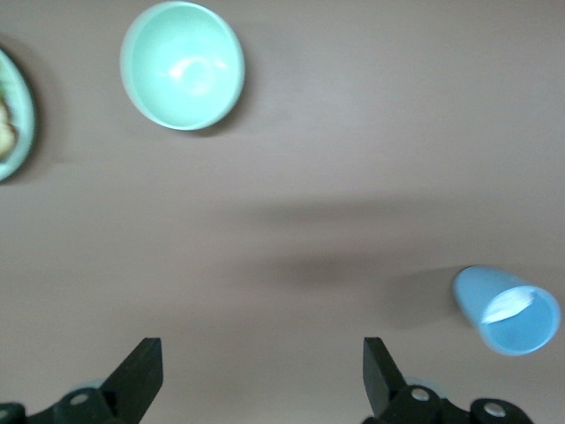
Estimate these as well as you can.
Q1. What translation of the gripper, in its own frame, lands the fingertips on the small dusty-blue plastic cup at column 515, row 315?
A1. right 11.6 in, then down 3.3 in, then forward 9.9 in

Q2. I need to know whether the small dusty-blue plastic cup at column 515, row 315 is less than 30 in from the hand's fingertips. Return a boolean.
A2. true

